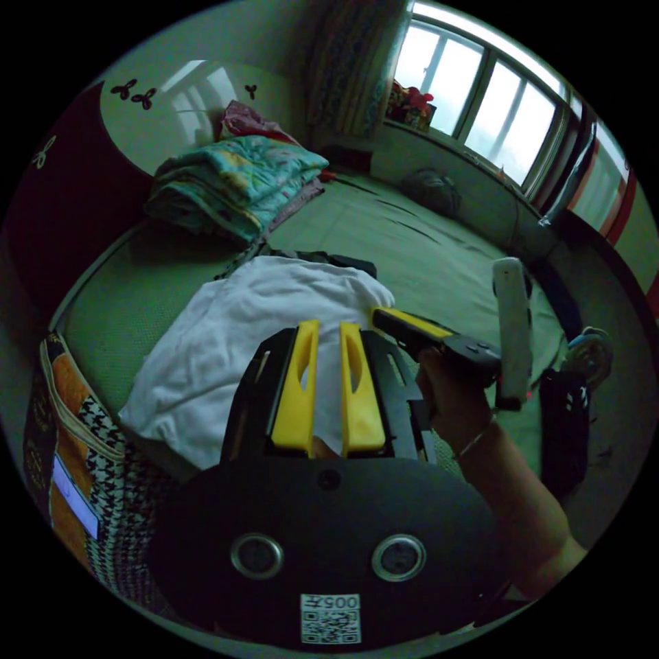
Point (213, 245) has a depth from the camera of 0.35 metres.
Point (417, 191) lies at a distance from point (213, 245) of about 1.09 metres.
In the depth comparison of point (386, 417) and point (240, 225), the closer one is point (386, 417).
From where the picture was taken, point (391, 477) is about 0.05 metres away.
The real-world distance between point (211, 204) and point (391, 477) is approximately 0.46 metres.
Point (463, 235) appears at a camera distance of 0.79 metres.
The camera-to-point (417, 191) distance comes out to 0.85 metres.
